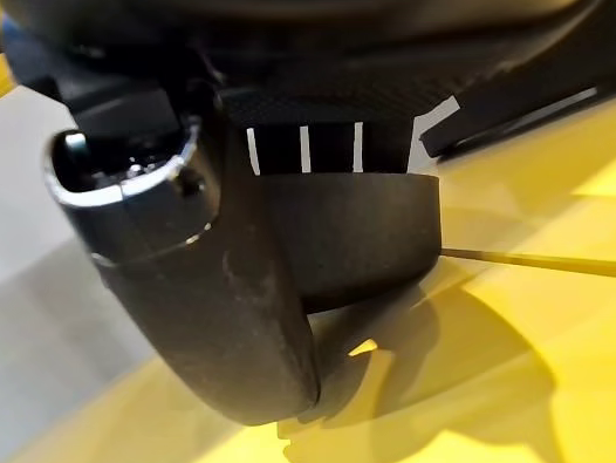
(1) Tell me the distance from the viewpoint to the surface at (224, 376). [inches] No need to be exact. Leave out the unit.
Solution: 3
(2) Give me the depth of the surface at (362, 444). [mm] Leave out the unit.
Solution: 87
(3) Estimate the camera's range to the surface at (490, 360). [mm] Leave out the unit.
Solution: 89
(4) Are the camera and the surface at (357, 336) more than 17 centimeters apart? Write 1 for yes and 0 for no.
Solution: 0
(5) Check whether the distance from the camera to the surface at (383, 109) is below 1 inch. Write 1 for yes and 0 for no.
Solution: 0
